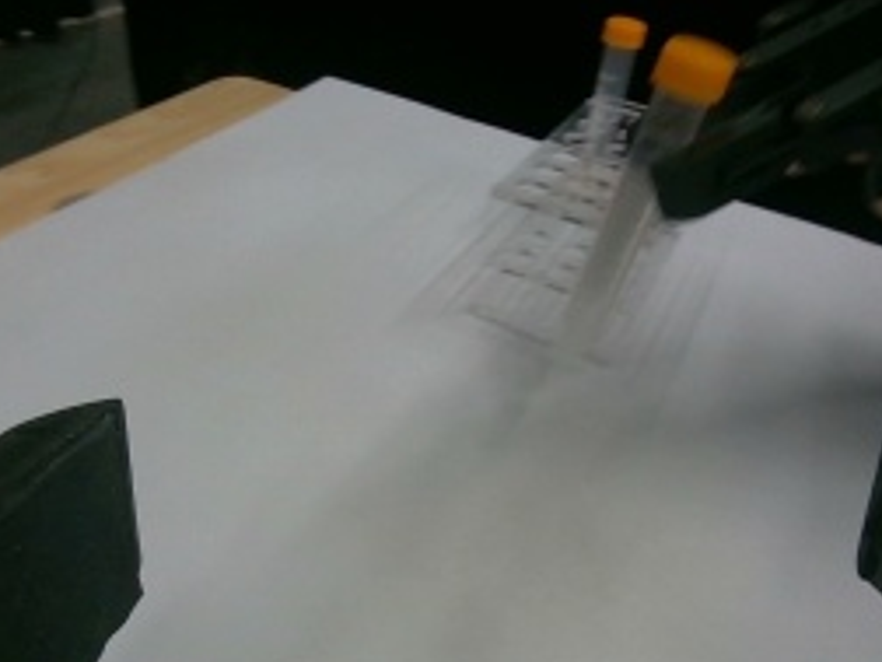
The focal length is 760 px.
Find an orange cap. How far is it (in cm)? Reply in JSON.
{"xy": [698, 61], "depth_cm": 21.2}
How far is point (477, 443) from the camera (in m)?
0.332
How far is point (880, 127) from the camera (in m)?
0.211
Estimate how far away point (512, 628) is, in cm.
26.6
